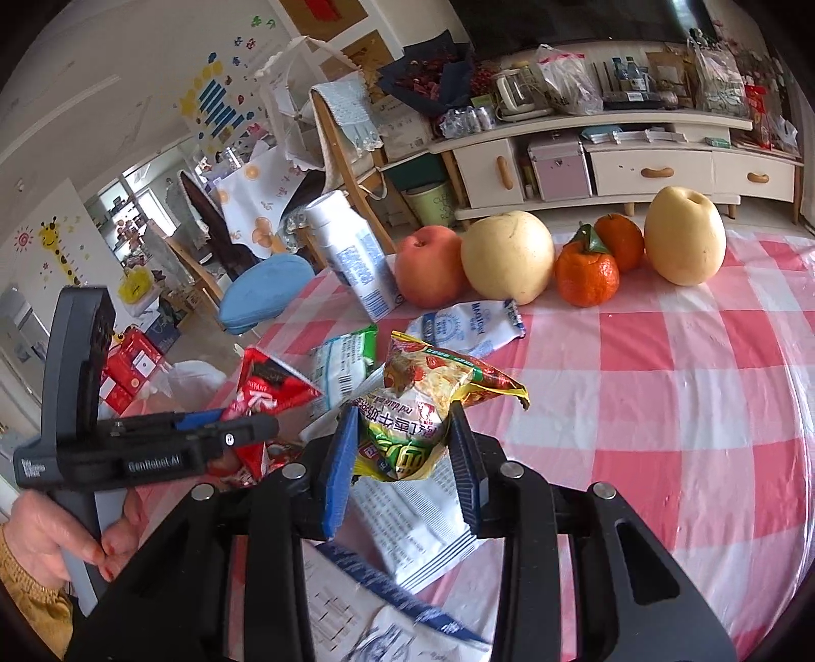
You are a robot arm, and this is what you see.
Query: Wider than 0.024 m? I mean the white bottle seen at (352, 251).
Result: Yes
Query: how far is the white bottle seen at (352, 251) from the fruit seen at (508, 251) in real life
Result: 0.14 m
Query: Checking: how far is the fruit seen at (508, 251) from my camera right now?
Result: 0.21 m
